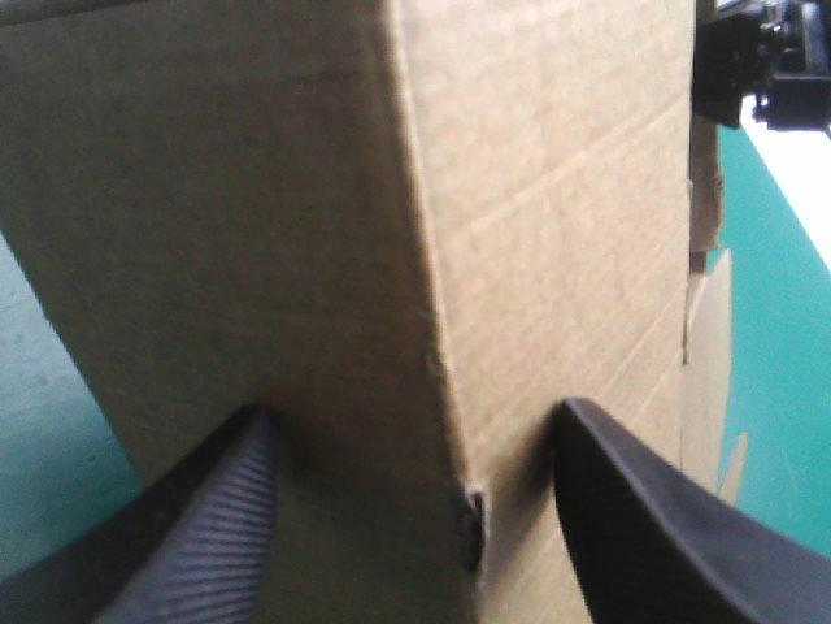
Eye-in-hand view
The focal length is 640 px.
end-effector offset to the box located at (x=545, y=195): right 0.021 metres / up 0.048 metres / forward 0.002 metres
